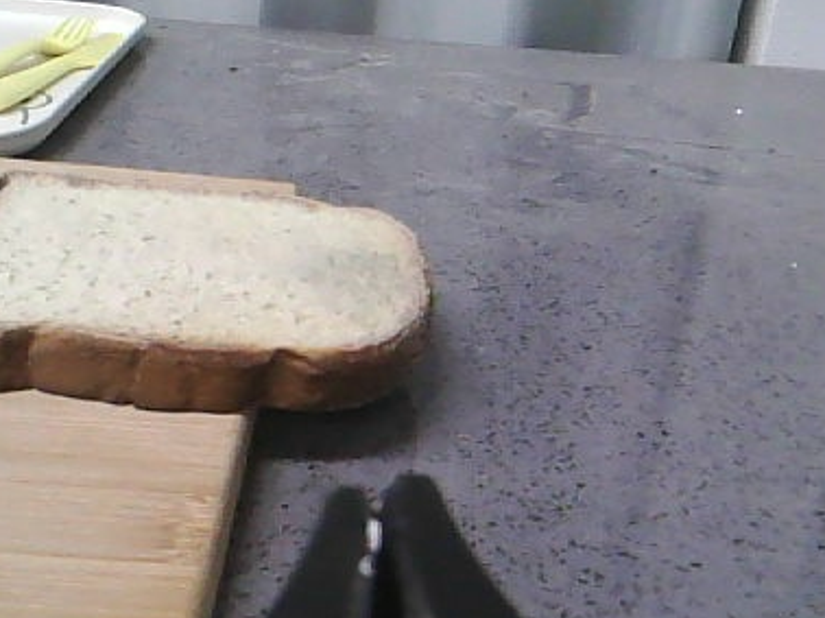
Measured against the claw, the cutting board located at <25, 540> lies left.
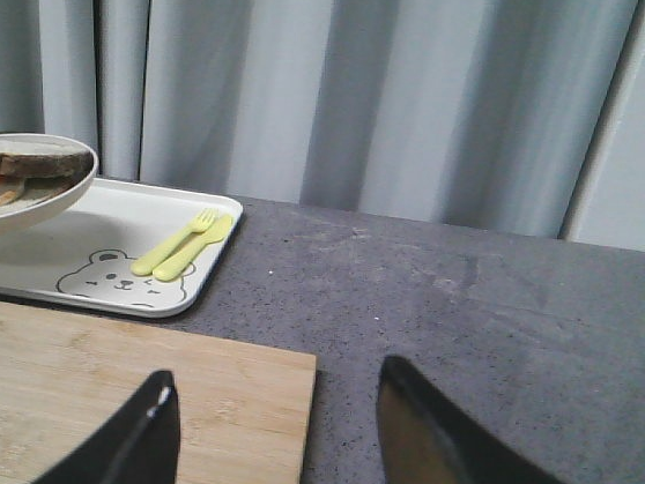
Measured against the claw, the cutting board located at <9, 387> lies left.
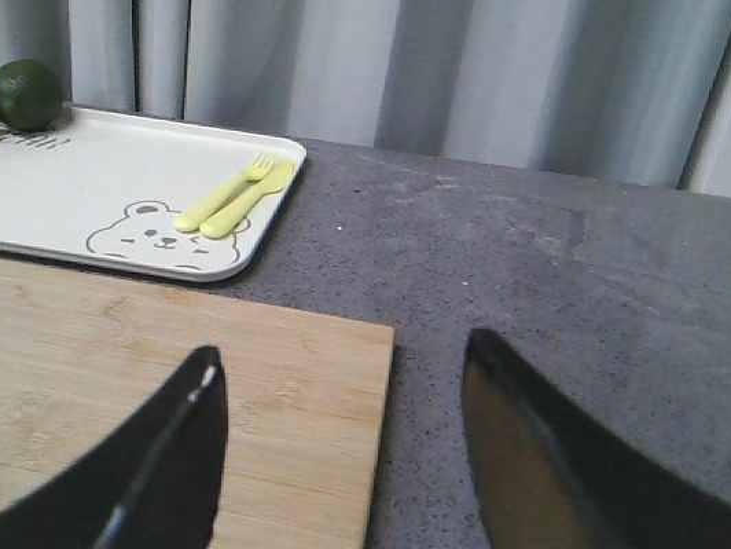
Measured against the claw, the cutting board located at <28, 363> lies left.
